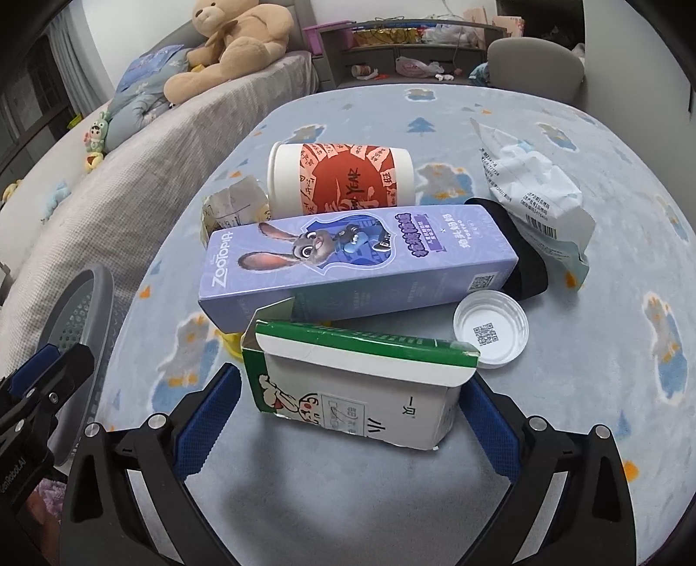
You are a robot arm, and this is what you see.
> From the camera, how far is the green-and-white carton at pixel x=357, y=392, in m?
about 0.088 m
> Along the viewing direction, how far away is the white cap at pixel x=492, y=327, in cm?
about 12.5 cm
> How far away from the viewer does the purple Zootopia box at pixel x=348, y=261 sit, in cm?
about 10.9 cm
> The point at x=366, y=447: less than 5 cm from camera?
no
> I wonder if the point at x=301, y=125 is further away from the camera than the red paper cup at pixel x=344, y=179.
yes
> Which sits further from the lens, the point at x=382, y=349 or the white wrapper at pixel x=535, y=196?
the white wrapper at pixel x=535, y=196
